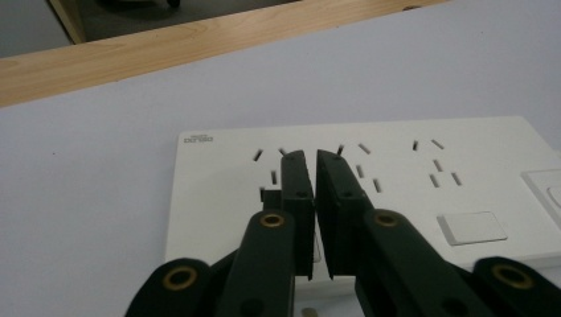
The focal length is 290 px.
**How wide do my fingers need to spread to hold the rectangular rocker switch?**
About 14 millimeters.

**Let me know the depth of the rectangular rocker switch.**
About 130 millimeters.

